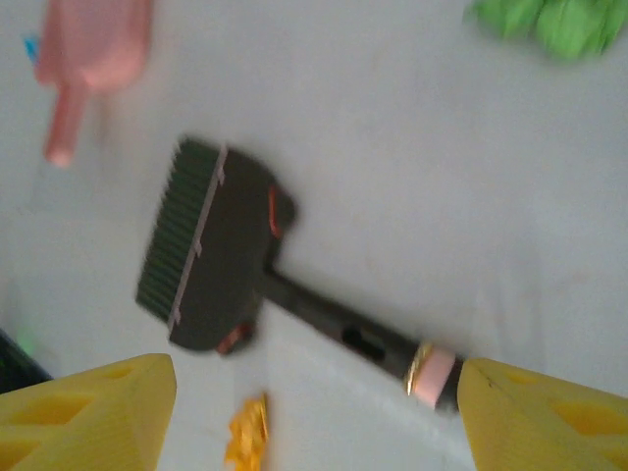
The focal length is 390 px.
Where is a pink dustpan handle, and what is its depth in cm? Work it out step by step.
Location: (73, 97)
Edge pixels: (55, 164), (76, 84)
Span in pixels = sqrt((76 - 55)^2 + (164 - 84)^2) = 83 px
True span: about 7.5 cm
Distance from the camera = focal length * true span / span in pixels = 390 * 7.5 / 83 = 35.2 cm
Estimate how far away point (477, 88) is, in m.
0.209
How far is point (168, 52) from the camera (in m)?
0.328
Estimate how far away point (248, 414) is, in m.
0.257
